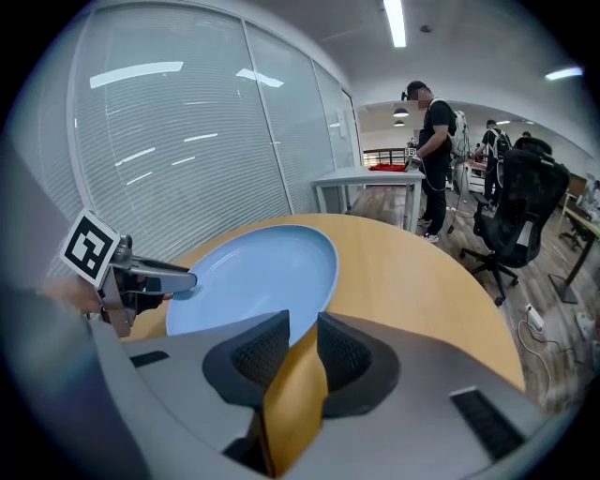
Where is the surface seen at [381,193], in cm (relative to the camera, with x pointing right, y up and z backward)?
(198.4, 118.4, -314.0)

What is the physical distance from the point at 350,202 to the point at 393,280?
243.0 cm

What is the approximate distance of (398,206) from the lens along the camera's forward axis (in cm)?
234.7

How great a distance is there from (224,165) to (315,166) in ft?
3.44

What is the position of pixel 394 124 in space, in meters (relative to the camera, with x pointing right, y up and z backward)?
(2.833, 3.566, -3.099)

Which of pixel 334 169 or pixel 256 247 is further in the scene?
pixel 334 169

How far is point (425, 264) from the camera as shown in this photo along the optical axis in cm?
22.4

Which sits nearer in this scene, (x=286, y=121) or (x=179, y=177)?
(x=179, y=177)

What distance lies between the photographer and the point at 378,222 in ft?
1.31

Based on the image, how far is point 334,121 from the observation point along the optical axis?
69.14 inches

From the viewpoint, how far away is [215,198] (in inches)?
27.43

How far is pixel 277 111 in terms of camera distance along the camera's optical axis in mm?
908

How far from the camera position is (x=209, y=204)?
676 mm

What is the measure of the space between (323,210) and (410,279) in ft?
4.83

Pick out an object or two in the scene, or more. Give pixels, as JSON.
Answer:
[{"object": "blue plate", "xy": [248, 277]}]

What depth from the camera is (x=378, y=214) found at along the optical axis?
2246mm

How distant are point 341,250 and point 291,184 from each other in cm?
101.1

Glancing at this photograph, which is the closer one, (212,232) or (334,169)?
(212,232)
